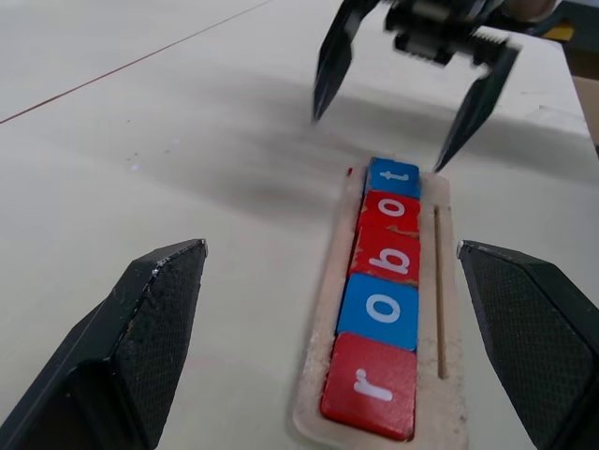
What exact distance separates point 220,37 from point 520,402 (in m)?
0.402

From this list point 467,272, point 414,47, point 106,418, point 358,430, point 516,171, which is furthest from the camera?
point 516,171

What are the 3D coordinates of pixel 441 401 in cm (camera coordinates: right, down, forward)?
(5.3, 6.6, 13.7)

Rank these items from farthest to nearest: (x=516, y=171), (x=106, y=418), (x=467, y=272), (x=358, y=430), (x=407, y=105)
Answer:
1. (x=407, y=105)
2. (x=516, y=171)
3. (x=358, y=430)
4. (x=467, y=272)
5. (x=106, y=418)

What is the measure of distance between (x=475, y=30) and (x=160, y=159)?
194 millimetres

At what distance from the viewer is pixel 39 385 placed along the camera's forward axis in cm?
5.4

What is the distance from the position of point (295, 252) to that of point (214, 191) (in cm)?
6.2

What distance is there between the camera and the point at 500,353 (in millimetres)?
80

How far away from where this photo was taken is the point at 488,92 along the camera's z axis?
189 mm

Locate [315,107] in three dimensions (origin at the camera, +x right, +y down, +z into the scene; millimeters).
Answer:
(9, -69, 212)

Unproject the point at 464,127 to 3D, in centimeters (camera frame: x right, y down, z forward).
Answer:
(8.5, -5.1, 18.9)

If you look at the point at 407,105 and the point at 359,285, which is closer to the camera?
the point at 359,285

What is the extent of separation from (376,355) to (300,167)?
133mm

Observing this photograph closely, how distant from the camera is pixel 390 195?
0.209m

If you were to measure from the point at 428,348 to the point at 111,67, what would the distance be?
0.315 meters

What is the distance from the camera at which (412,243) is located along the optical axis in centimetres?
18.6

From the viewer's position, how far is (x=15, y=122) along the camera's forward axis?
23.1 centimetres

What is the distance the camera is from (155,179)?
21.1cm

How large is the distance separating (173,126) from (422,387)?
21.8cm

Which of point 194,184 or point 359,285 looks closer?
point 359,285

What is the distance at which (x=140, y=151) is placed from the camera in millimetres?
228

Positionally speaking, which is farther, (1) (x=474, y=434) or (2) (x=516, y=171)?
(2) (x=516, y=171)

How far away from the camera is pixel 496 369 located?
82 mm
